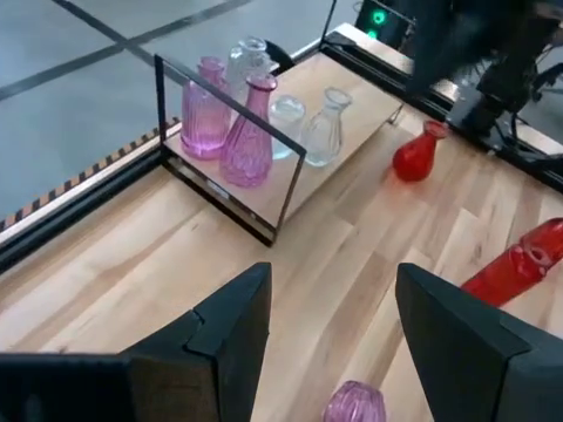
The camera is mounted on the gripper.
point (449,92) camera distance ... 829 millimetres
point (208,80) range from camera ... 440 millimetres
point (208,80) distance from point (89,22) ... 2174 millimetres
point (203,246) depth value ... 490 millimetres
